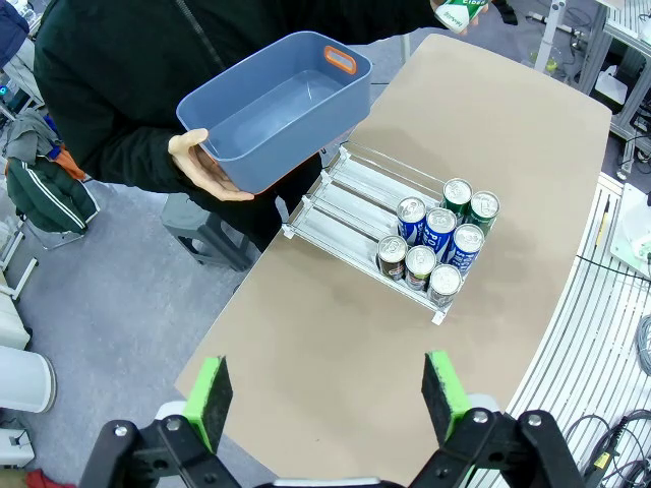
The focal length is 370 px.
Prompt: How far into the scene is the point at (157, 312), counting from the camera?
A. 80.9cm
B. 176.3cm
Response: B. 176.3cm

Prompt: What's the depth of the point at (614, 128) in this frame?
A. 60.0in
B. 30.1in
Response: A. 60.0in

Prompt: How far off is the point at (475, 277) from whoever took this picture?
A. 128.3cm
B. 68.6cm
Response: B. 68.6cm

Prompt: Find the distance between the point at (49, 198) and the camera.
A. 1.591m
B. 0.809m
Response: A. 1.591m

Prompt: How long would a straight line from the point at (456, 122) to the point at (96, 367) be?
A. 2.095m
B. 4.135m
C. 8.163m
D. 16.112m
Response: A. 2.095m

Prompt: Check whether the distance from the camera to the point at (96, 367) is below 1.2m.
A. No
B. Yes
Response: A. No

